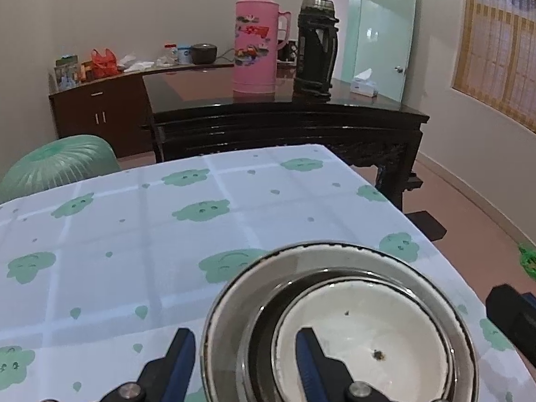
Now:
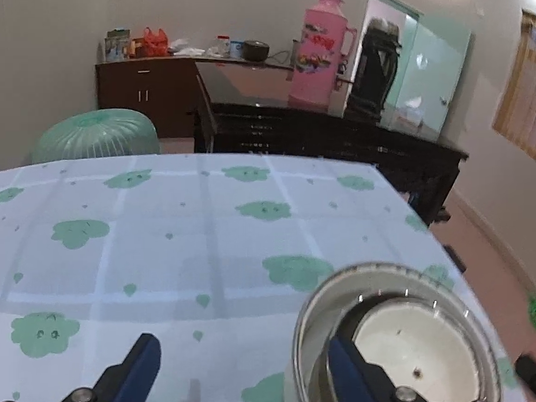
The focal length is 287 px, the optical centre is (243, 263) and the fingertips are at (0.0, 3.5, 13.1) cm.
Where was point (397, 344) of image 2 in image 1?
[348, 327]
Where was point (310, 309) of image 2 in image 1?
[222, 304]
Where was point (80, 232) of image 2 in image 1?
[30, 266]
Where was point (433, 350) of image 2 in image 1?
[391, 327]
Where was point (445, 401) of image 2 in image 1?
[411, 385]
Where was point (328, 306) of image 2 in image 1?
[247, 299]
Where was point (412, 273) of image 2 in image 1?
[349, 247]
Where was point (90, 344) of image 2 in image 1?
[44, 370]
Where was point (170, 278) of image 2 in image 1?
[111, 295]
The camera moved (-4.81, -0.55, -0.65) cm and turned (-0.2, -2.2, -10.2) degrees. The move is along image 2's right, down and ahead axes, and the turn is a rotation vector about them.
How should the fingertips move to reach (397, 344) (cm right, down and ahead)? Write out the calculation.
In image 1: (348, 327)
Lens distortion: too large to triangulate
Depth by eye ≈ 19.0 cm
Right of the camera ≈ 11.8 cm
Down from the camera ≈ 6.2 cm
Offset = (right, down, depth) − fingertips = (11.8, 6.2, 19.0) − (0.0, 3.5, 13.1) = (11.8, 2.7, 5.9) cm
Would closing now pinch that exact spot? no
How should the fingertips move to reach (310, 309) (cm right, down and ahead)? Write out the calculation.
In image 1: (222, 304)
Lens distortion: small
With the camera's turn undone = (222, 304) rotated by (0.2, 2.2, 10.2) degrees = (226, 300)
Shift in x = 226 − 310 = -84 px
Pixels from centre = 226 − 243 = -17 px
Depth = (focal length × move right − pixels from centre × move ahead) / shift = (287 × (-4.81) − (-17) × (-0.65)) / (-84) = (-1380.47 − 11.05) / (-84) = -1391.52 / (-84) = 16.6 cm
Right of the camera ≈ 4.0 cm
Down from the camera ≈ 2.7 cm
Offset = (right, down, depth) − fingertips = (4.0, 2.7, 16.6) − (0.0, 3.5, 13.1) = (4.0, -0.8, 3.5) cm
Would closing now pinch that exact spot? no
